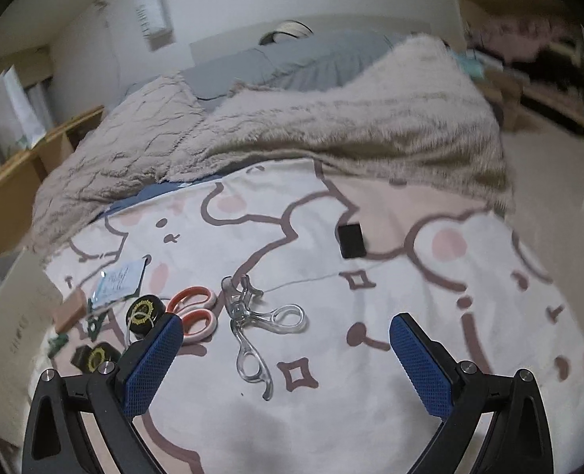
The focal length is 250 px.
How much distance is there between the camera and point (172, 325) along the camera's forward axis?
0.09m

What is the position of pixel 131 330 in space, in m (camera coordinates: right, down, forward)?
(-0.161, 0.093, 0.195)

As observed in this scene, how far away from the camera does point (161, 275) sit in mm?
267

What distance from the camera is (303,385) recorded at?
0.482 feet

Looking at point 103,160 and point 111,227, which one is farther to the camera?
point 103,160

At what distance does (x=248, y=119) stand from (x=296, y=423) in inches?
18.62

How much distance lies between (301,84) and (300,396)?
763mm

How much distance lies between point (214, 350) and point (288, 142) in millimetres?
303

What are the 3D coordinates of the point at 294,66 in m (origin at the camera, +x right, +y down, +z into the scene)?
(0.011, -0.524, 0.623)

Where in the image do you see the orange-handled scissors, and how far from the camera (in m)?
(194, 315), 0.207 m

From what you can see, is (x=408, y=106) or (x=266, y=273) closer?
(x=266, y=273)

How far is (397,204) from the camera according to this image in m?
0.28

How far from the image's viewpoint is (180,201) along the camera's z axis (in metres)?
0.38

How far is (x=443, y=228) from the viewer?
229 mm

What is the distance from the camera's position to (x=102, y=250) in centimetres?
35.4

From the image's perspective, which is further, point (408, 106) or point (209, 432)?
point (408, 106)

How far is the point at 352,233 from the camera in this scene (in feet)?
0.76

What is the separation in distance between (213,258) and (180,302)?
65 mm
